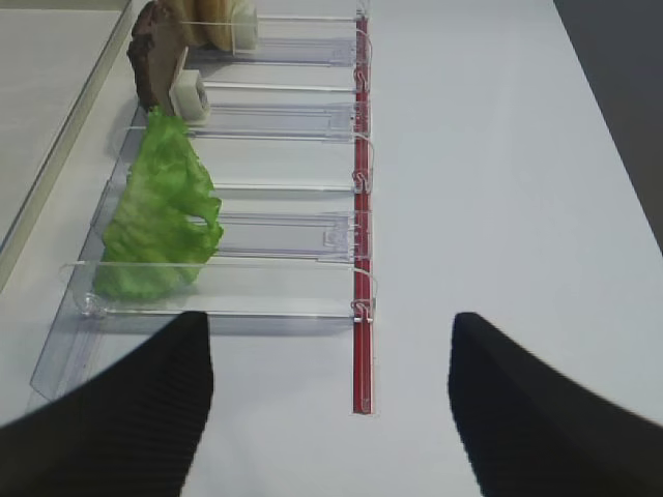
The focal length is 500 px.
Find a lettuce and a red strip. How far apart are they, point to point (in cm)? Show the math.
Lettuce: pixel (161, 222), depth: about 29.1 cm
Red strip: pixel (362, 207), depth: about 36.6 cm
Gap across the image: about 12.0 cm
Depth gap = 36.6 - 29.1 = 7.5 cm
Total distance = sqrt(gap across the image^2 + depth gap^2) = sqrt(12.0^2 + 7.5^2) = 14.2 cm
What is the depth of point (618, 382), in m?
0.290
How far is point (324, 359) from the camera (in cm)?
29.6
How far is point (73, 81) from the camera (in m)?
0.446
